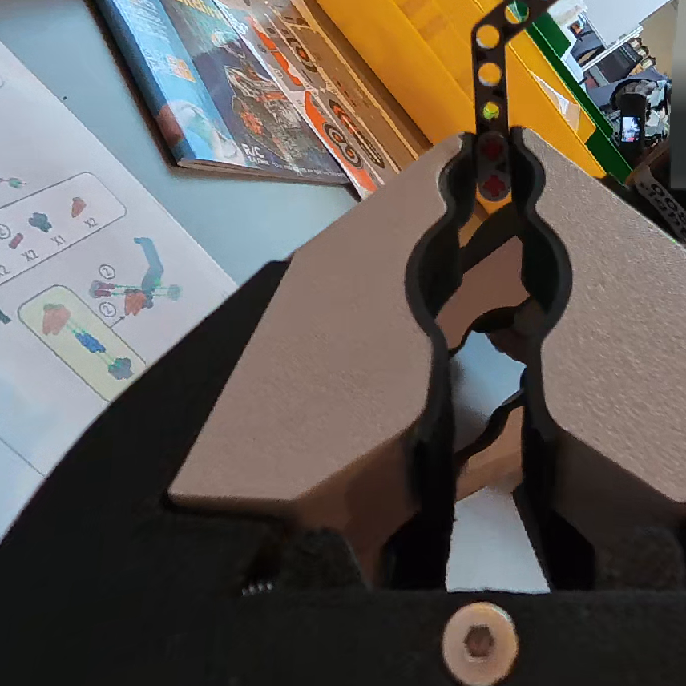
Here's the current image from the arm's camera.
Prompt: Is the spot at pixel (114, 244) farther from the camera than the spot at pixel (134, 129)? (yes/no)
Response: no

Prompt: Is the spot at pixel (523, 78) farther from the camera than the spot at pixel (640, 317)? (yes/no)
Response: yes

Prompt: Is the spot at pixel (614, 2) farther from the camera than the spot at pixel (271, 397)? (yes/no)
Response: yes

